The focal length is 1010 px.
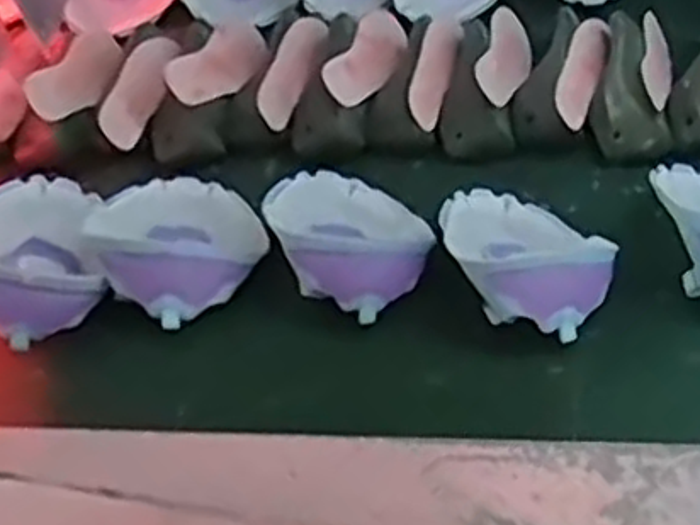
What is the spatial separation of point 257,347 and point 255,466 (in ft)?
0.47

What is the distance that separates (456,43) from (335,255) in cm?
28.3

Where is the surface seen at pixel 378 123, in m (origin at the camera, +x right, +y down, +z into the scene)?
(0.031, -0.130, 0.979)

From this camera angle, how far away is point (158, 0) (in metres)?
1.24

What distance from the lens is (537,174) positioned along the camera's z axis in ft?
3.03

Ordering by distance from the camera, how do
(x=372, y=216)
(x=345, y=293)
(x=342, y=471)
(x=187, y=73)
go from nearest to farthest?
(x=342, y=471), (x=345, y=293), (x=372, y=216), (x=187, y=73)

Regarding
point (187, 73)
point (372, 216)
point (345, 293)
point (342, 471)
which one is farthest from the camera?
point (187, 73)

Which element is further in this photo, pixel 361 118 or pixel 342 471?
pixel 361 118

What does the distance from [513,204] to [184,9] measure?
48.1 centimetres

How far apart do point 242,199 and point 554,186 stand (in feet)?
0.94

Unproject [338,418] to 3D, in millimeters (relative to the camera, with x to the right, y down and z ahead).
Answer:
(-6, 122, 801)

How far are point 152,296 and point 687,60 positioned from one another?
0.54 m

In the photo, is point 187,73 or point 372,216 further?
point 187,73

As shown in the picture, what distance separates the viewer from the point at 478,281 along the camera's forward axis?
2.533 feet

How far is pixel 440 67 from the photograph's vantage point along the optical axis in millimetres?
959

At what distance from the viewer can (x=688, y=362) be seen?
2.412 feet

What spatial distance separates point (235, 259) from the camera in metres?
0.90

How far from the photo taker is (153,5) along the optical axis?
123.8cm

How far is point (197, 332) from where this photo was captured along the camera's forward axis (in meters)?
0.89

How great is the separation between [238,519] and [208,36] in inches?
22.22

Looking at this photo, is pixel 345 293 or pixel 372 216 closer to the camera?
pixel 345 293

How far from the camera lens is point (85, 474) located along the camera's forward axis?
773 mm

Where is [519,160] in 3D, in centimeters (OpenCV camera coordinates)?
(15.8, -9.4, 93.4)
